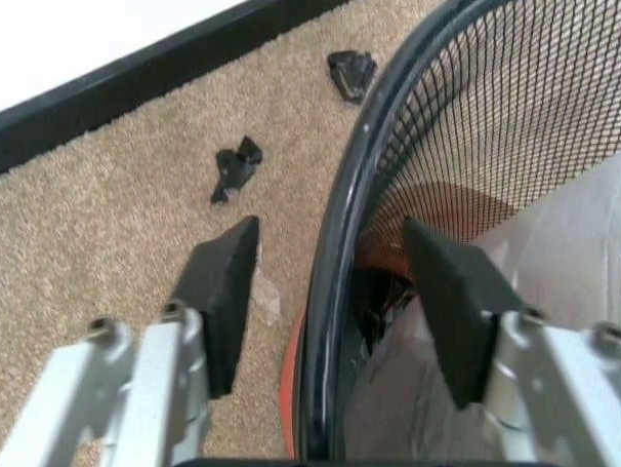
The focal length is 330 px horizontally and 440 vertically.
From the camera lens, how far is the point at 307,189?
1.228ft

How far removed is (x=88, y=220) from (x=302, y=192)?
0.705 feet

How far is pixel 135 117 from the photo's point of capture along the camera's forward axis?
1.137 ft

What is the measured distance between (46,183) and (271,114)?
23.0 centimetres

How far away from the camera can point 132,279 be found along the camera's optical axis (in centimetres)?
31.5

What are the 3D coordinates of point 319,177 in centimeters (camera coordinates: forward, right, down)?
(38.0, 1.0, -4.8)

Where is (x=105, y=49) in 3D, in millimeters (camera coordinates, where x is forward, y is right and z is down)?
(286, -178, -119)

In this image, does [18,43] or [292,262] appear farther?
[292,262]

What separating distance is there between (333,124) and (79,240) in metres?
0.280

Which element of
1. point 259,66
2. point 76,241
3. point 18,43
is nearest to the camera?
point 18,43

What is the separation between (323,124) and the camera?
15.51 inches

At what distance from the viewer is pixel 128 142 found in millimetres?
340

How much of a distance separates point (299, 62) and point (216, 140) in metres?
0.125

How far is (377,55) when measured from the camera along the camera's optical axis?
427mm

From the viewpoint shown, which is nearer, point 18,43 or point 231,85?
point 18,43

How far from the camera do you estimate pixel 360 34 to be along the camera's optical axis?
16.84 inches

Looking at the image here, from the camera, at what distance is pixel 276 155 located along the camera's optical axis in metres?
0.374

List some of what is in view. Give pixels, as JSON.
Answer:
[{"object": "black mesh trash bin", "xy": [510, 115]}]
